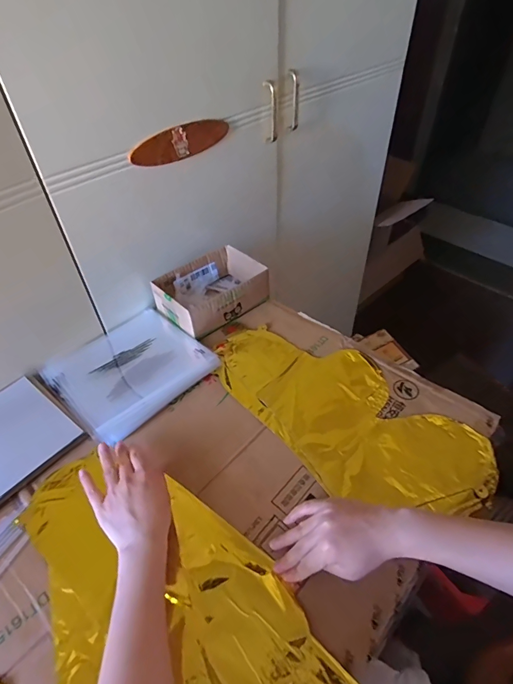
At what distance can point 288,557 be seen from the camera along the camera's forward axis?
431 millimetres

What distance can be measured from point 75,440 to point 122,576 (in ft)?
0.751

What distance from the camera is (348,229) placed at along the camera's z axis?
4.474 ft

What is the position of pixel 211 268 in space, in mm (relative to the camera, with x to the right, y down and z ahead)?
(-90, -149, 790)

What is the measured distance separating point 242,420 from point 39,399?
31.2 centimetres

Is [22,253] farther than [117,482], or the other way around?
[22,253]

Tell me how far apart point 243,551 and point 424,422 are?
12.16 inches

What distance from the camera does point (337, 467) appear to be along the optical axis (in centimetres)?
51.5

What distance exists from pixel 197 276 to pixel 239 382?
0.854ft

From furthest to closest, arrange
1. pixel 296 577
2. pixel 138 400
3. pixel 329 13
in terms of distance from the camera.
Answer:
pixel 329 13 → pixel 138 400 → pixel 296 577

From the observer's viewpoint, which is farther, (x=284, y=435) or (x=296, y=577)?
(x=284, y=435)

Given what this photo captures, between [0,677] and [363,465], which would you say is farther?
[363,465]

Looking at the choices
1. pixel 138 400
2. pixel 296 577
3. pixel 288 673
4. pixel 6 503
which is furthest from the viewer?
pixel 138 400

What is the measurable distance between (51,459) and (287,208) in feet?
3.592

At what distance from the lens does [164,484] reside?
504 millimetres

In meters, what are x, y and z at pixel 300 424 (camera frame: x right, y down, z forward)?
(0.063, 0.119, 0.566)

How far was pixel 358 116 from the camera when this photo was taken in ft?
3.695

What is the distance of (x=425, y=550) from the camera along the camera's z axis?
1.310 feet

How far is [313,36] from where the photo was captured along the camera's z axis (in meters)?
1.031

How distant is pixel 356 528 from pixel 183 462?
0.806ft

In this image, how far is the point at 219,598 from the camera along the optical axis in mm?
416

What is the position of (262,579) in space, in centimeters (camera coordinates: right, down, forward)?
(0.7, 26.2, 43.1)

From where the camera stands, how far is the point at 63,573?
44.0 centimetres
